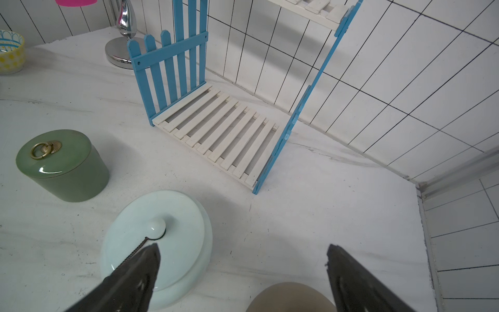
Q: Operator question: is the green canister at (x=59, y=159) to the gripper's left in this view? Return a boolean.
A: true
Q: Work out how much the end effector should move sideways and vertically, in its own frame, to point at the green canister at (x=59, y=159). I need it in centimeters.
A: left 25.6 centimeters; down 2.4 centimeters
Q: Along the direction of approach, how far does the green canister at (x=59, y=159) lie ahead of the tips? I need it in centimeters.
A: roughly 14.9 centimeters
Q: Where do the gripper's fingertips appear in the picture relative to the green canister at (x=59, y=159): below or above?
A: below
